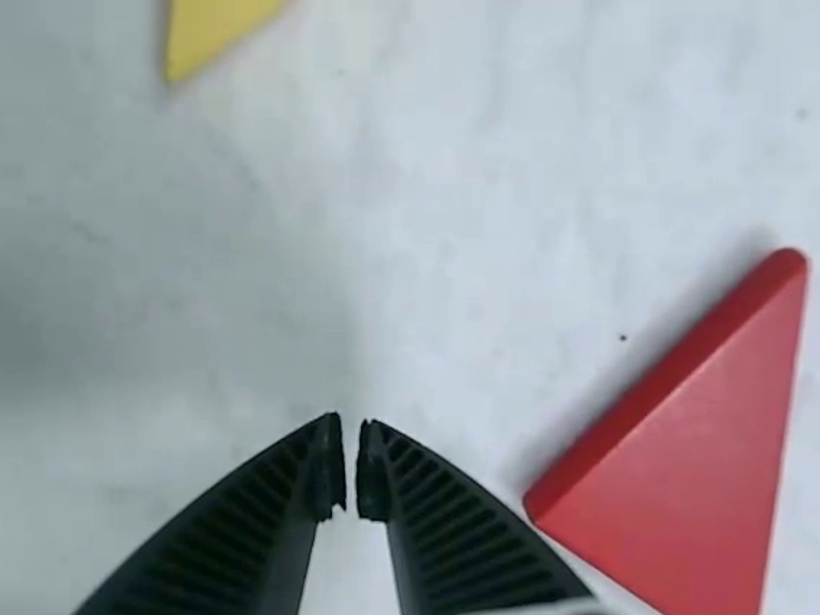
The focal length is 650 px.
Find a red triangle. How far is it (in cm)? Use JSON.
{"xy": [695, 506], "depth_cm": 12.3}
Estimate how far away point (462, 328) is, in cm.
11.8
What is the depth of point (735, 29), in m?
0.098
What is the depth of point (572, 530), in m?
0.124
